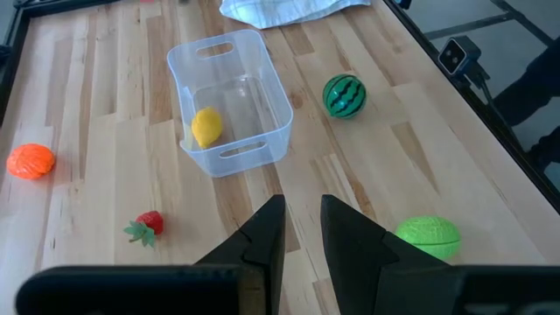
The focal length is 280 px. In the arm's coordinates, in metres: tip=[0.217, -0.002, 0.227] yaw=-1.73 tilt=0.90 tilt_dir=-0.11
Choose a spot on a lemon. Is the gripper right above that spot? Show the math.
Lemon: pixel (206, 127)
Going straight down, the gripper lands at: (305, 291)
Offset right in the image ≈ -0.130 m
Offset up in the image ≈ 0.204 m
Image right, in the arm's axes = (cos(yaw), sin(yaw)) = (cos(-1.73), sin(-1.73)) = (-0.159, -0.987)
Image up, in the arm's axes = (-sin(yaw), cos(yaw)) = (0.987, -0.159)
Move = offset right × image right + offset up × image up = -0.130 × (-0.159, -0.987) + 0.204 × (0.987, -0.159) = (0.222, 0.096) m
Target = tip + move = (0.217, -0.002) + (0.222, 0.096) = (0.439, 0.094) m
Length of the move = √(0.222² + 0.096²) = 0.242 m
Lined up (within 0.02 m)? 0.242 ≥ 0.02, so no
